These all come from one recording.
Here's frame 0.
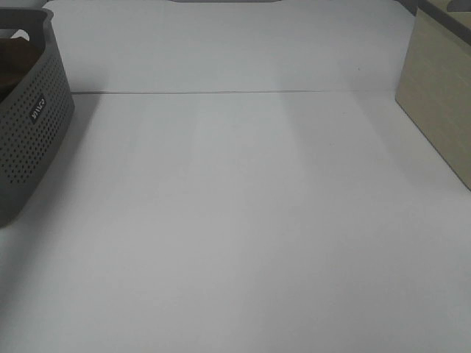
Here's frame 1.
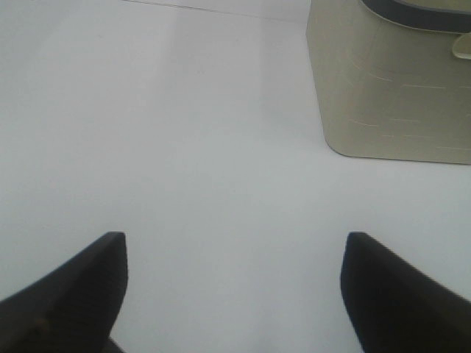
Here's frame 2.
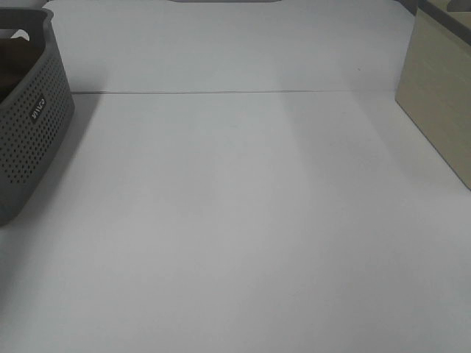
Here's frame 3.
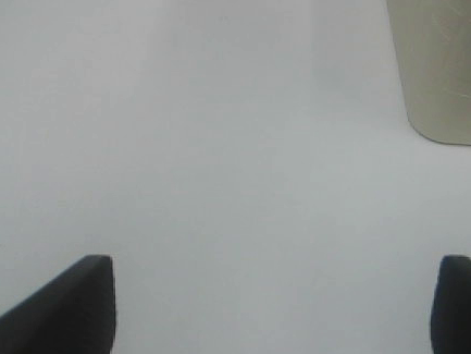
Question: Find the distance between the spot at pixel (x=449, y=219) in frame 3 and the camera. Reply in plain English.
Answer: Along the camera's viewing axis, the spot at pixel (x=449, y=219) in frame 3 is 394 millimetres out.

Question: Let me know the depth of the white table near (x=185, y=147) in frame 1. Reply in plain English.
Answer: The depth of the white table near (x=185, y=147) in frame 1 is 439 millimetres.

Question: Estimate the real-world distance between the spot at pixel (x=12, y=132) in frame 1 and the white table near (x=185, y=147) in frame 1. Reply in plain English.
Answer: A string stretched from the spot at pixel (x=12, y=132) in frame 1 to the white table near (x=185, y=147) in frame 1 would measure 201 millimetres.

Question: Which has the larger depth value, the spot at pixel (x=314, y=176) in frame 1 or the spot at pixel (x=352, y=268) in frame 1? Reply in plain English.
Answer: Between the spot at pixel (x=352, y=268) in frame 1 and the spot at pixel (x=314, y=176) in frame 1, the one that lies farther from the camera is the spot at pixel (x=314, y=176) in frame 1.

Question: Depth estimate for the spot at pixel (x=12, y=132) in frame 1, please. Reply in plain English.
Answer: The estimated depth of the spot at pixel (x=12, y=132) in frame 1 from the camera is 435 millimetres.

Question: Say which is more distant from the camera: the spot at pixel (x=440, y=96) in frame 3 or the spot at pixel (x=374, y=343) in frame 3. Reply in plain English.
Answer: Ranking the spot at pixel (x=440, y=96) in frame 3 and the spot at pixel (x=374, y=343) in frame 3 by depth, the farther comes out as the spot at pixel (x=440, y=96) in frame 3.

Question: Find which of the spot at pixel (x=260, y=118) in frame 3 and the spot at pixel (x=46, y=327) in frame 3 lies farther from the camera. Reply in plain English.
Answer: Of the spot at pixel (x=260, y=118) in frame 3 and the spot at pixel (x=46, y=327) in frame 3, the camera is farther from the spot at pixel (x=260, y=118) in frame 3.

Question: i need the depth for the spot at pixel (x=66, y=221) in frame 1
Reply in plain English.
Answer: The spot at pixel (x=66, y=221) in frame 1 lies at roughly 366 millimetres from the camera.

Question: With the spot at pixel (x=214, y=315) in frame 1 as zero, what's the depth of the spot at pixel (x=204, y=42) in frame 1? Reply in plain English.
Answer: Relative to the spot at pixel (x=214, y=315) in frame 1, the spot at pixel (x=204, y=42) in frame 1 is further back by 258 millimetres.

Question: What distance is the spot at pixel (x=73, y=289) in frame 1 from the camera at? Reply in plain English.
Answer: Along the camera's viewing axis, the spot at pixel (x=73, y=289) in frame 1 is 82 millimetres out.

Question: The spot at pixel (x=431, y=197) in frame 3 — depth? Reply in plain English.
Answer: Measured from the camera, the spot at pixel (x=431, y=197) in frame 3 is 405 millimetres away.

